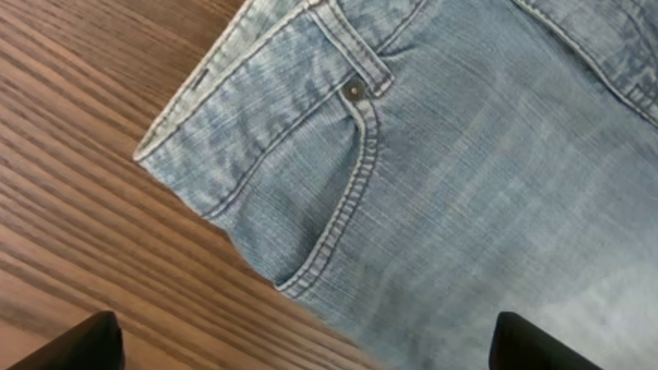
The distance from the camera to the surface at (505, 41) comes out to 23 cm.
The image puts the surface at (393, 216) at a depth of 24 cm.
The estimated depth of the surface at (218, 307) from the camera is 24 cm.
